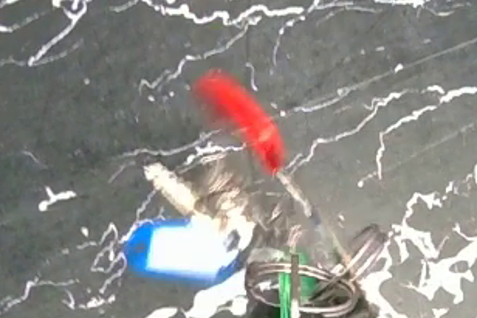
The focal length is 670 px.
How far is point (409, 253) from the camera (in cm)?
30.1
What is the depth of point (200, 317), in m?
0.288
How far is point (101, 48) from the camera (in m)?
0.301
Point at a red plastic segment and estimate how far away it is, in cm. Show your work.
Location: (228, 100)
Edge pixels: (204, 74), (284, 158)
Apparent span = sqrt((284 - 204)**2 + (158 - 74)**2) = 116 px
Real span ~ 5.3 cm
Depth = focal length * real span / apparent span = 670 * 5.3 / 116 = 30.6 cm
